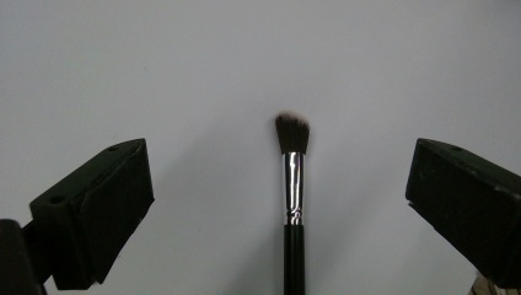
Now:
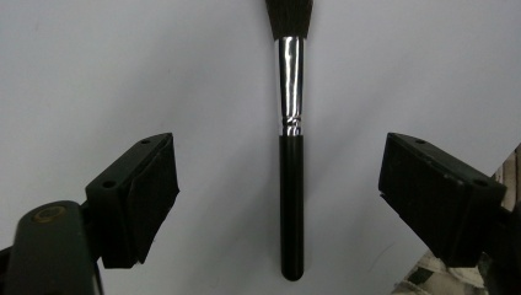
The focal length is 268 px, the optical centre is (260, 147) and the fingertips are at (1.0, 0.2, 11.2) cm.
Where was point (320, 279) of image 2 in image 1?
out of view
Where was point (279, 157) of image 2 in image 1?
[283, 244]
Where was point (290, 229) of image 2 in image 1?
out of view
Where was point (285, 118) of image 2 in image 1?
[289, 210]
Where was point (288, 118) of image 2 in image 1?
[291, 210]
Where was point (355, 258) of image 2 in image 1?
out of view
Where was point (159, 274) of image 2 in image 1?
out of view
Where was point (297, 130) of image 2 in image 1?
[299, 221]
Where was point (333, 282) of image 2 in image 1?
out of view
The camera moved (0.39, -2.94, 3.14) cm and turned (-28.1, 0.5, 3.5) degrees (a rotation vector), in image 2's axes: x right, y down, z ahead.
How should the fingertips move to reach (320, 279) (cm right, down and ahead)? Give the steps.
Same point in image 1: out of view, so can't triangulate
Estimated depth ≈ 14.2 cm
Right of the camera = (x - centre x) * depth / focal length = (320 - 260) * 14.2 / 268 = 3.2 cm
Down from the camera = (y - centre y) * depth / focal length = (279 - 147) * 14.2 / 268 = 7.0 cm
From the fingertips = (right, down, depth) - fingertips = (3.2, 7.0, 14.2) - (1.0, 0.2, 11.2) = (2.2, 6.8, 3.0) cm
Between the fingers? no
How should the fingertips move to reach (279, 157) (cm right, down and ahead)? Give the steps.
Same point in image 1: (283, 244)
Lens distortion: small
Corrected for the turn = (283, 244) rotated by (28.1, -0.5, -3.5) degrees = (281, 107)
Parallax in y = 107 - 157 = -50 px
Pixels from centre = 107 - 147 = -40 px
Depth = (focal length * move down - pixels from centre * move ahead) / parallax = (268 * (-2.94) - (-40) * 3.14) / (-50) = (-787.92 - (-125.6)) / (-50) = -662.32 / (-50) = 13.2 cm
Right of the camera = (x - centre x) * depth / focal length = (279 - 260) * 13.2 / 268 = 0.9 cm
Down from the camera = (y - centre y) * depth / focal length = (157 - 147) * 13.2 / 268 = 0.5 cm
From the fingertips = (right, down, depth) - fingertips = (0.9, 0.5, 13.2) - (1.0, 0.2, 11.2) = (-0.1, 0.3, 2.0) cm
Between the fingers? no
